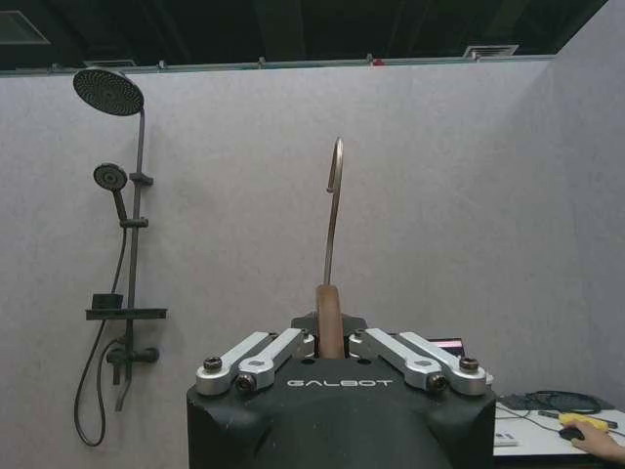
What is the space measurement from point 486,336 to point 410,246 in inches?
18.01

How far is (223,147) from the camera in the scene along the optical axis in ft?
5.403

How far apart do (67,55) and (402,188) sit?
4.003m

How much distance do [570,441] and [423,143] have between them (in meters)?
1.155

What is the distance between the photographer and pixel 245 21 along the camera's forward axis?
4.119m

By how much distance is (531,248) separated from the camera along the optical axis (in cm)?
155.0

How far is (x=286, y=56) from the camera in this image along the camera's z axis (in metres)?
3.924

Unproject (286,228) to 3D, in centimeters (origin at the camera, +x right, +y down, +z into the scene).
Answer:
(-8.9, -3.3, 158.0)

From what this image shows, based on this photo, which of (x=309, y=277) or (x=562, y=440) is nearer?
(x=562, y=440)

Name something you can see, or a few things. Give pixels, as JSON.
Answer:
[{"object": "metal hook", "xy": [333, 205]}]

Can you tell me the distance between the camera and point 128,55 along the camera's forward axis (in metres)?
3.860

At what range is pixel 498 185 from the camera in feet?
5.247

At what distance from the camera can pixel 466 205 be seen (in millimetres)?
1586

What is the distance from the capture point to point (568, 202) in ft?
5.192

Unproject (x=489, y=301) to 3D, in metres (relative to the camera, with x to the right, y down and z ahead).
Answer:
(0.724, 0.261, 1.515)

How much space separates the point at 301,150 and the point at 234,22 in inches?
128.39

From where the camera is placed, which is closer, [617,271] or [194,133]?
[617,271]

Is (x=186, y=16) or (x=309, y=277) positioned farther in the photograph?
(x=186, y=16)
